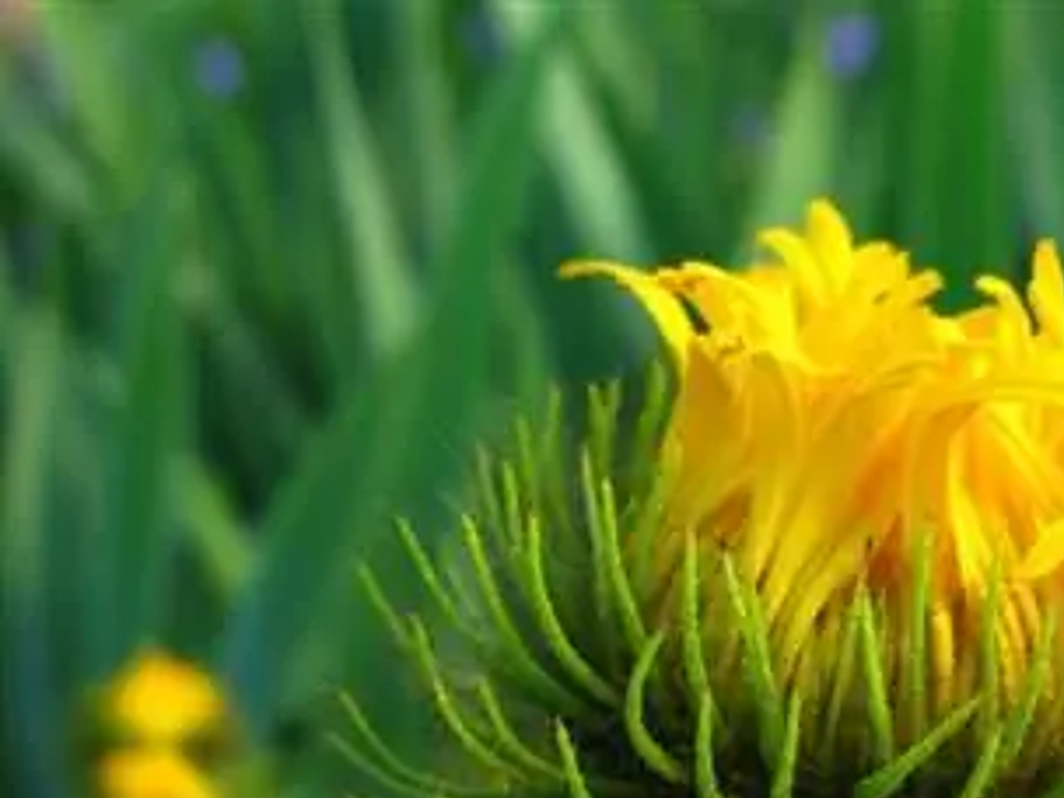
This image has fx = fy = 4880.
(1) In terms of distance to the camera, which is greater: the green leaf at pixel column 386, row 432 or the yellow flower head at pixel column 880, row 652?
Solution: the green leaf
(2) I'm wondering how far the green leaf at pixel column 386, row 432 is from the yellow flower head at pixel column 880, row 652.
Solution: 23.6 centimetres
